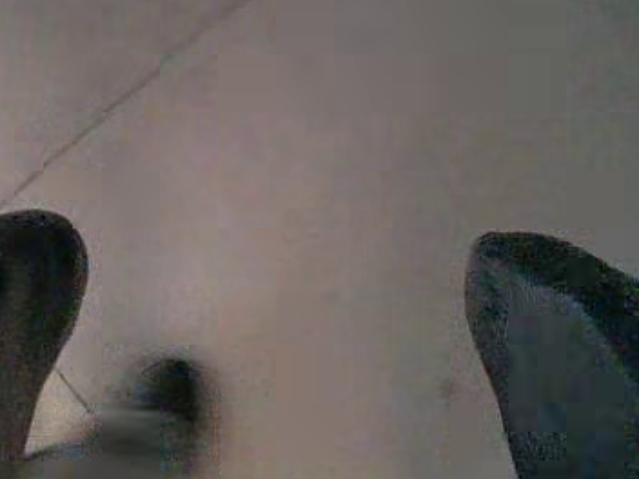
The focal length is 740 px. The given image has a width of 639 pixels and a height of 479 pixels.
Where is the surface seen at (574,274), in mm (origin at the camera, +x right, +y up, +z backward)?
(27, -4, -83)

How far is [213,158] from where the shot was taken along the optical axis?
623mm

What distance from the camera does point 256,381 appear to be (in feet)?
2.00

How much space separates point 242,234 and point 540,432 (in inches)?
21.26

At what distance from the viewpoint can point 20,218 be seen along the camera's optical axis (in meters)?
0.09

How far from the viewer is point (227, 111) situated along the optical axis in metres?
0.63

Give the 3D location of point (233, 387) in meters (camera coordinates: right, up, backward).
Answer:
(-0.072, -0.121, -0.608)

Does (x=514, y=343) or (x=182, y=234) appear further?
(x=182, y=234)

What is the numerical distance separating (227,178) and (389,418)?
0.23 m

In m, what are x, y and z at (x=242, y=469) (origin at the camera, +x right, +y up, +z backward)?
(-0.064, -0.185, -0.603)

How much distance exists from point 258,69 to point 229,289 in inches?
7.51

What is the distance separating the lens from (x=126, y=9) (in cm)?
62.8

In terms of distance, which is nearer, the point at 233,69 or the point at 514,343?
the point at 514,343

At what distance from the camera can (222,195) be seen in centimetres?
62.1

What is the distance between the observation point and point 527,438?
9.1cm

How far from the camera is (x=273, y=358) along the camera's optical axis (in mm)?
611

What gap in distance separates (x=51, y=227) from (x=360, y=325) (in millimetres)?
533

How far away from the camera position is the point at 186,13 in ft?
2.07

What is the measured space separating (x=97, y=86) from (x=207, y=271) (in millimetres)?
190

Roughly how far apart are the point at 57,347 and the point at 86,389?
54.4 centimetres
